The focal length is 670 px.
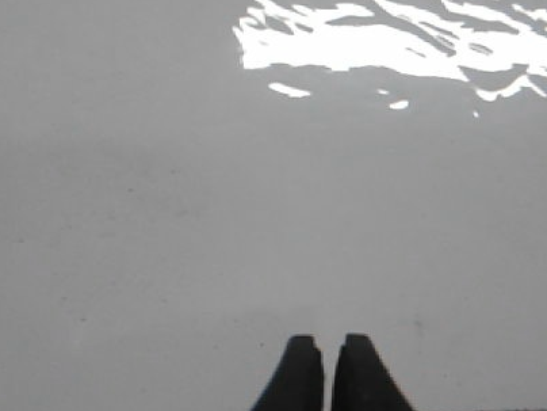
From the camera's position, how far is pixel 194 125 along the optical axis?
0.171 m

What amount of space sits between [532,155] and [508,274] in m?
0.033

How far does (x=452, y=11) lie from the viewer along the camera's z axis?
18.0 centimetres

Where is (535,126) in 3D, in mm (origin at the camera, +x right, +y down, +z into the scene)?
(71, -21, 177)

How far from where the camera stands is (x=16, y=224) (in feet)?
0.540

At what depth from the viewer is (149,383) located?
0.161m

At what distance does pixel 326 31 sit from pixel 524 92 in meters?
0.057

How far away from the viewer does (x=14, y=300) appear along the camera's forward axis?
0.532ft

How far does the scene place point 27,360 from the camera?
0.160 metres

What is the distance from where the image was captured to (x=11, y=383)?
0.159m

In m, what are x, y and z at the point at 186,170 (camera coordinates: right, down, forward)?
(-0.022, -0.009, 0.169)

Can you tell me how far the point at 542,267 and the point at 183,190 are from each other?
0.312 ft

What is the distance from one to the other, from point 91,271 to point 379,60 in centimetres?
9.1

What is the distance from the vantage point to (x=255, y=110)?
172 mm

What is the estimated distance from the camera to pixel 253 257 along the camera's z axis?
167mm

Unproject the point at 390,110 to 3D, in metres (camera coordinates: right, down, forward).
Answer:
(0.031, -0.025, 0.175)

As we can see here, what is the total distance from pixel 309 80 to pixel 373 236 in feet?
0.145

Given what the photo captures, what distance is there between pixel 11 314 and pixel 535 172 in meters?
0.135
